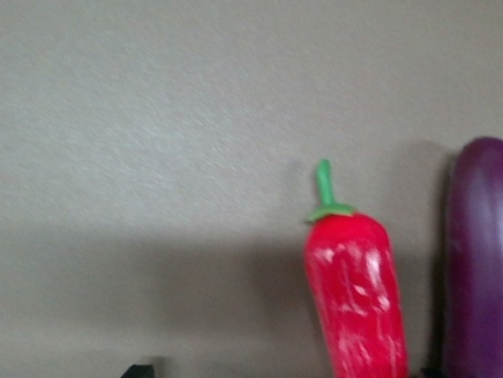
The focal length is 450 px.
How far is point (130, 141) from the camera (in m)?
0.16
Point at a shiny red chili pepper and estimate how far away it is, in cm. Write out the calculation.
Position in the image: (359, 318)
Edge pixels: (321, 327), (400, 313)
Span in pixels = √((400 - 321)² + (327 - 313)²) = 80 px
Physical span ≈ 2.7 cm
Distance = focal length · physical span / span in pixels = 450 · 2.7 / 80 = 15.2 cm
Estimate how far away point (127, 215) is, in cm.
15.6
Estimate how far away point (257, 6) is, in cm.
16.5
